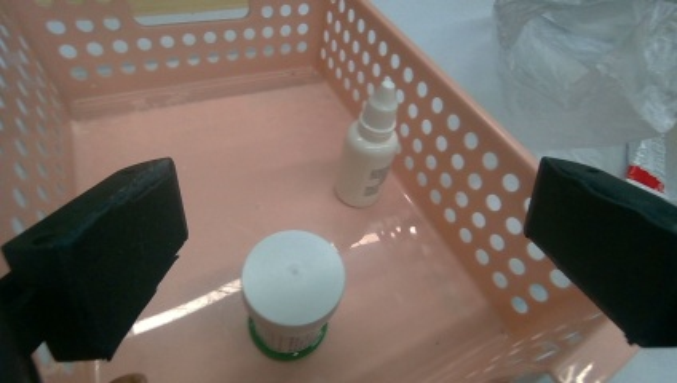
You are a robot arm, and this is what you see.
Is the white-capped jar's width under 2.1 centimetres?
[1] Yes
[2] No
2
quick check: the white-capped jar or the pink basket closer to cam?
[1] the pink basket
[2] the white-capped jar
2
